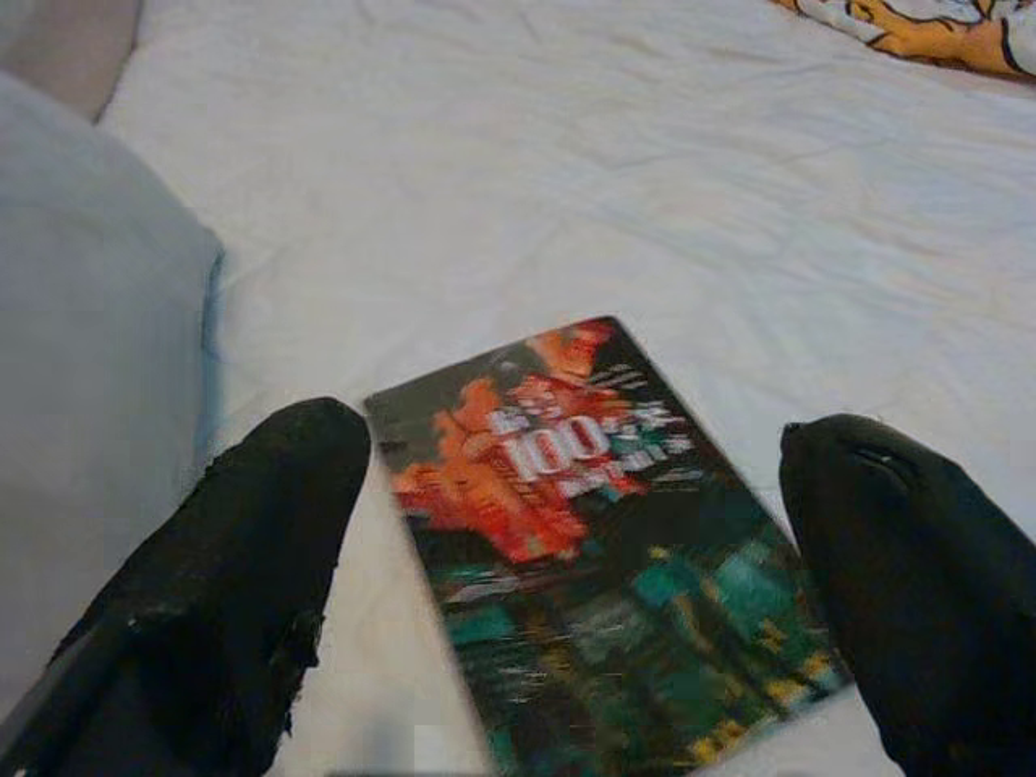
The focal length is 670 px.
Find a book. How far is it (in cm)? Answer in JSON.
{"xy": [635, 630], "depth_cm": 27.1}
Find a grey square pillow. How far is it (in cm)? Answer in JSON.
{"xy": [106, 259], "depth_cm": 28.4}
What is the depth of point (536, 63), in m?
0.673
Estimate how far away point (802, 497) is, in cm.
9.6
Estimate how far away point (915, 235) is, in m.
0.473
